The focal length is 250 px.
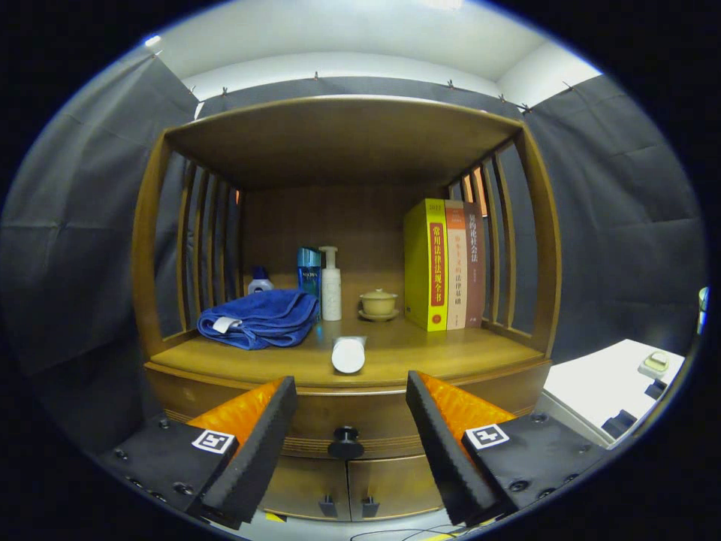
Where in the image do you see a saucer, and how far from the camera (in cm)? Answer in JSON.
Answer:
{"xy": [379, 318], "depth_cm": 58.0}

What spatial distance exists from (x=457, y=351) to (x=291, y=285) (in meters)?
0.475

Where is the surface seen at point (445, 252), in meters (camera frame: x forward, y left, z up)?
(0.478, -0.173, 0.044)

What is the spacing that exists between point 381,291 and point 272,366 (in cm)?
38.1

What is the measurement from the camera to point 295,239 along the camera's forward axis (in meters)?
0.660

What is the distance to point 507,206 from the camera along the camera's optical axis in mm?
406

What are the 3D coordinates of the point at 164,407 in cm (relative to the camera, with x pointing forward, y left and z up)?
(23.2, 31.0, -24.6)

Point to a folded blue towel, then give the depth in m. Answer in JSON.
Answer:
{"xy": [260, 318], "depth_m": 0.384}

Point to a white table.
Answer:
[607, 391]

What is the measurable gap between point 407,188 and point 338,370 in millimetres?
599

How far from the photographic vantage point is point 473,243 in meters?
0.481

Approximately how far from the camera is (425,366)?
0.300 m

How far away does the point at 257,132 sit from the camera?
13.66 inches

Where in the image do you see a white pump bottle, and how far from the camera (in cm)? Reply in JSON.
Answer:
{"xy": [331, 283], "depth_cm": 62.2}

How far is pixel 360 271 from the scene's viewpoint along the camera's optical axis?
0.669 meters

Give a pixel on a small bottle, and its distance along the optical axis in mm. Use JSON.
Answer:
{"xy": [260, 282], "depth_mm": 607}

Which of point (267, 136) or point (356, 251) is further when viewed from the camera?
point (356, 251)

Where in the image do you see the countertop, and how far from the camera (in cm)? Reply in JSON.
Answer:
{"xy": [450, 353], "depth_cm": 34.0}

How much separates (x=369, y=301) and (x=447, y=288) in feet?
0.641

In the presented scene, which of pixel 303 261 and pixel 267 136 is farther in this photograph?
pixel 303 261

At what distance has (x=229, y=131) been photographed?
0.322 m

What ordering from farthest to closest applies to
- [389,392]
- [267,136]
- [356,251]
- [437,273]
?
1. [356,251]
2. [437,273]
3. [267,136]
4. [389,392]

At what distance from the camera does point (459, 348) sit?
36.0 centimetres
